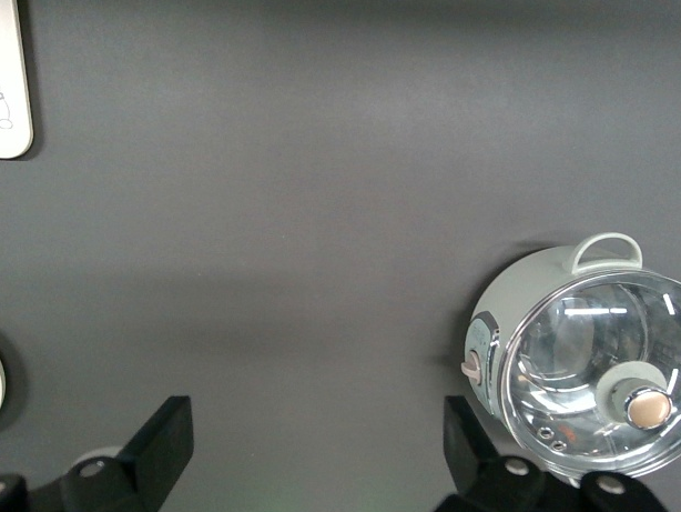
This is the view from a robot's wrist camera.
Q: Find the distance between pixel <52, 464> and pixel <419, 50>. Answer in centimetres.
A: distance from pixel <52, 464> to pixel <419, 50> is roughly 77.9 centimeters
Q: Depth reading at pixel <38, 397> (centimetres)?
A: Along the camera's viewing axis, pixel <38, 397> is 61.2 centimeters out.
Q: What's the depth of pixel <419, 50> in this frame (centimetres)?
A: The z-distance from the camera to pixel <419, 50> is 51.2 centimeters.
